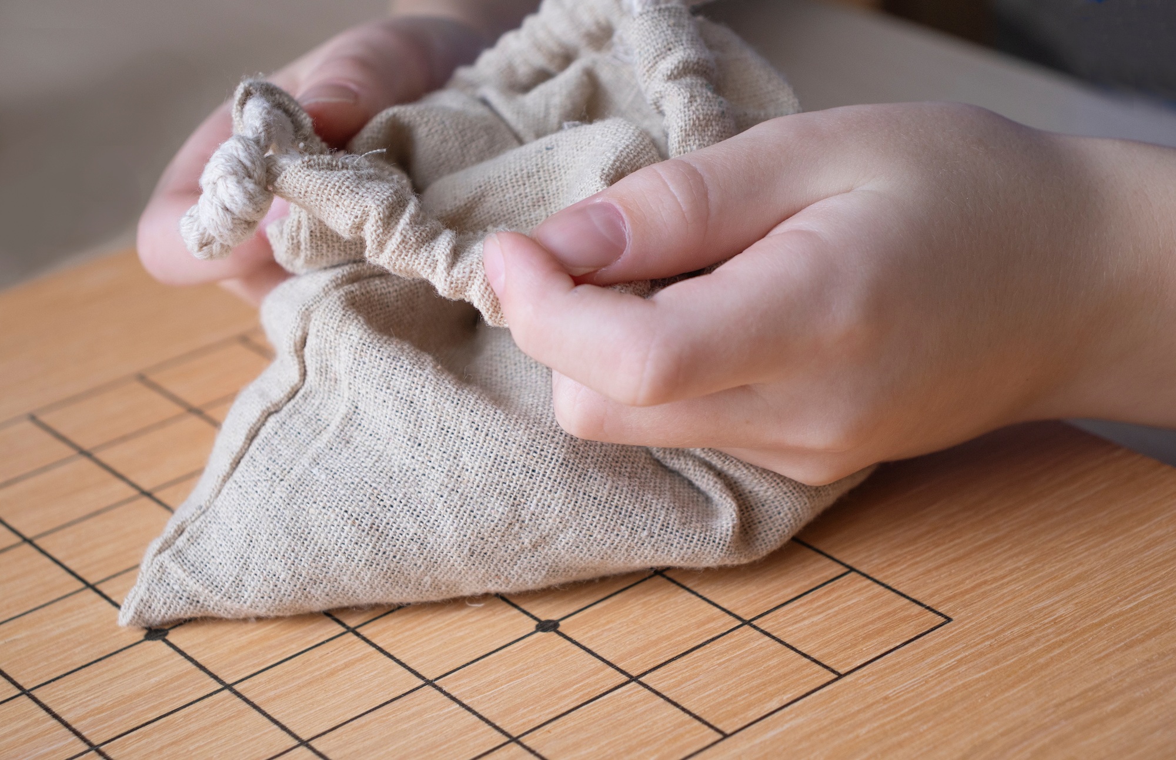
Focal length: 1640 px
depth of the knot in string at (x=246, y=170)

around 313mm

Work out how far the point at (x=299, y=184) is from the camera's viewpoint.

around 317mm

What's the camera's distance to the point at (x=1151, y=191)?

around 353mm

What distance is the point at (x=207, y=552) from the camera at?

around 349mm

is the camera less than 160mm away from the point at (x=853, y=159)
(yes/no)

no

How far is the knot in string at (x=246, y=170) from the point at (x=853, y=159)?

around 119mm

